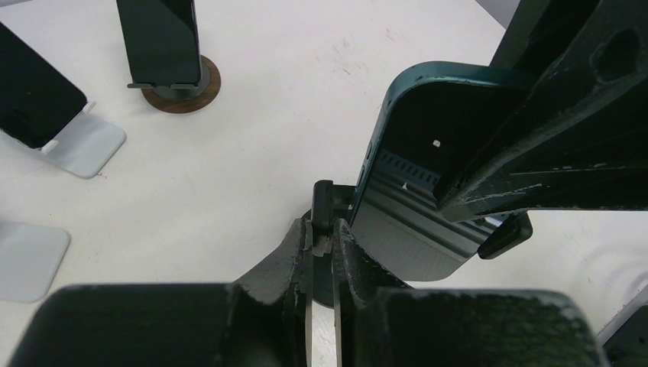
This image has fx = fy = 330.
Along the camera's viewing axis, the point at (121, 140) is 0.360 m out.
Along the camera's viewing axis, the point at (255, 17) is 0.473 m out.
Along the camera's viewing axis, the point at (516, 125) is 0.084 m out.
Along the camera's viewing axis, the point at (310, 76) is 0.440 m out.
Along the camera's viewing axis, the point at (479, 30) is 0.525 m out.
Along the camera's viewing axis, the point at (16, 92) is 0.280 m out.
